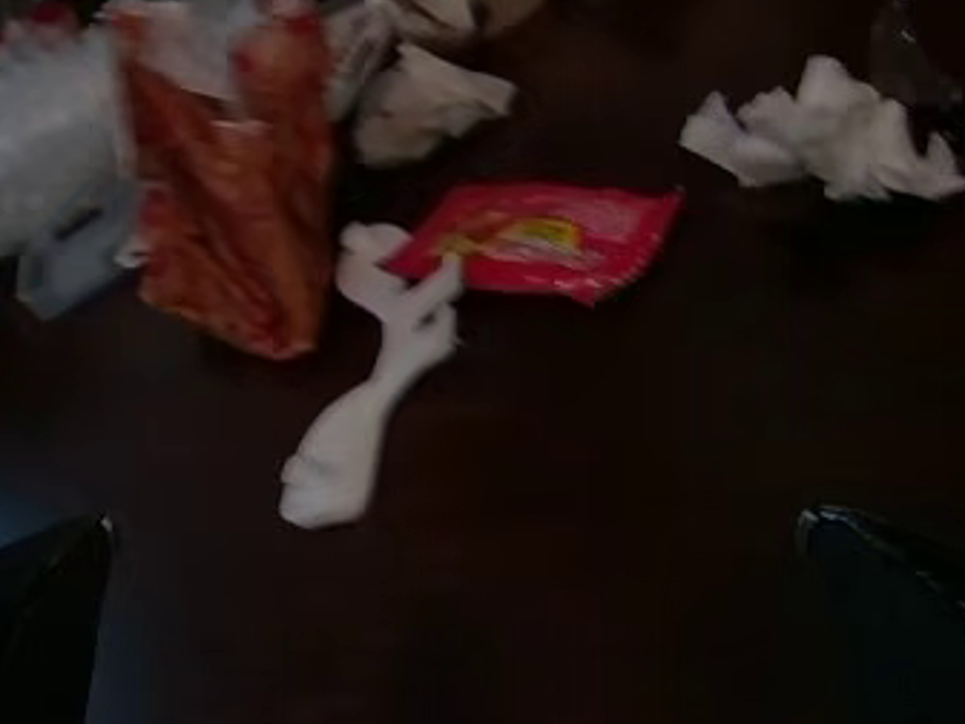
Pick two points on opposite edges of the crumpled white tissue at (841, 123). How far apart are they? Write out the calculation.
Physical size ~ 2.6 cm
Endpoints: (828, 200), (850, 76)
Size in pixels = sqrt((850 - 828)**2 + (200 - 76)**2) = 126 px
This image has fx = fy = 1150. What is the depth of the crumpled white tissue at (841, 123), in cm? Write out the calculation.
Distance from the camera = focal length * physical size / size in pixels = 1150 * 2.6 / 126 = 23.7 cm
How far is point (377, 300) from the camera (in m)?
0.308
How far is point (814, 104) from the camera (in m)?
0.240
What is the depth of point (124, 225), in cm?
42.4
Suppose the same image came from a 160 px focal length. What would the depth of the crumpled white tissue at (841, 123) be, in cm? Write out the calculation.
Distance from the camera = focal length * physical size / size in pixels = 160 * 2.6 / 126 = 3.3 cm
